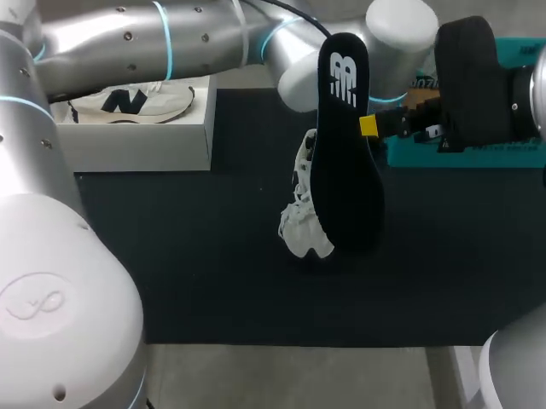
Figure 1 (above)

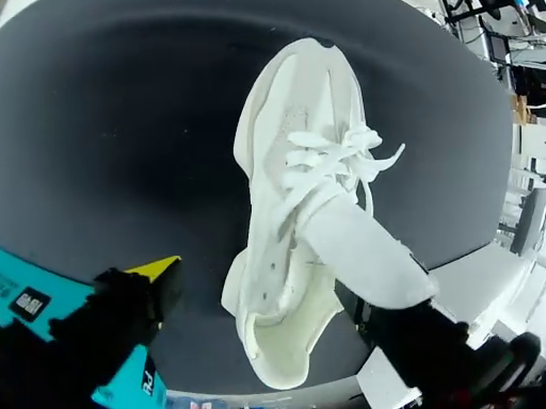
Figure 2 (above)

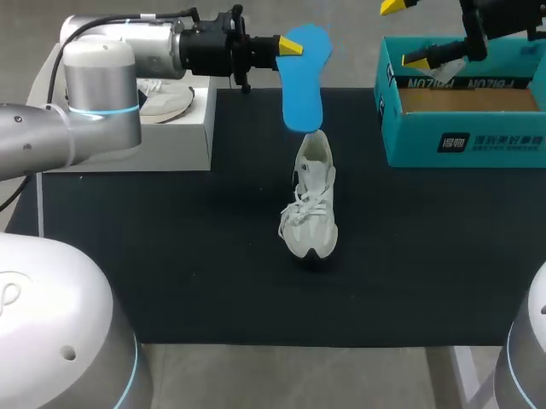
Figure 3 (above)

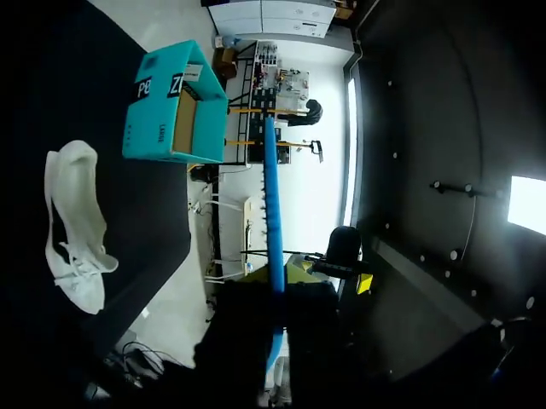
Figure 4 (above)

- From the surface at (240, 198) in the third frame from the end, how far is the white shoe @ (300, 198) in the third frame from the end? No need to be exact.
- The real-world distance between the surface at (240, 198) in the third frame from the end and the white shoe @ (300, 198) in the third frame from the end is approximately 111 millimeters.
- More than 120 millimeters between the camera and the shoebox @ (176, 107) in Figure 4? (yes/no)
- Yes
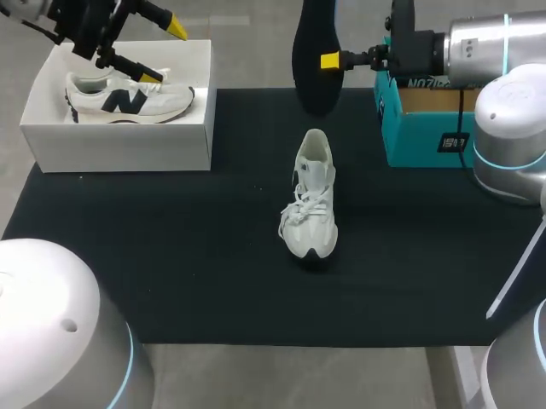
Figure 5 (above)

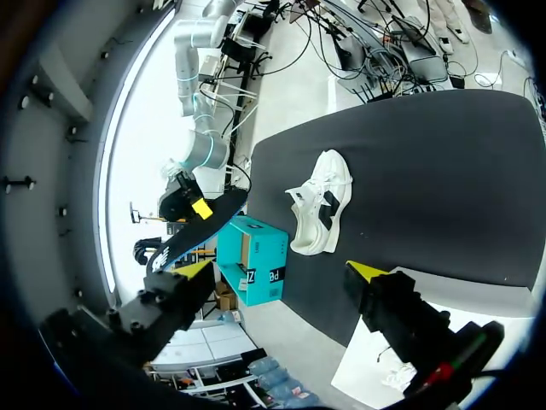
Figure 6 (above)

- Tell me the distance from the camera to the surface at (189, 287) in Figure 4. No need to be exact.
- The image puts the surface at (189, 287) in Figure 4 at a depth of 2077 millimeters.
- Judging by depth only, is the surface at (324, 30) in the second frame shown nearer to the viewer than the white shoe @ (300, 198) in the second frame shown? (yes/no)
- No
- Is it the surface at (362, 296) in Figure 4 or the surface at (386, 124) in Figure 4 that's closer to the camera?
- In the comparison between the surface at (362, 296) in Figure 4 and the surface at (386, 124) in Figure 4, the closer to the camera is the surface at (386, 124) in Figure 4.
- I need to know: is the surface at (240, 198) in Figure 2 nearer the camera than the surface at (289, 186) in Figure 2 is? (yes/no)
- No
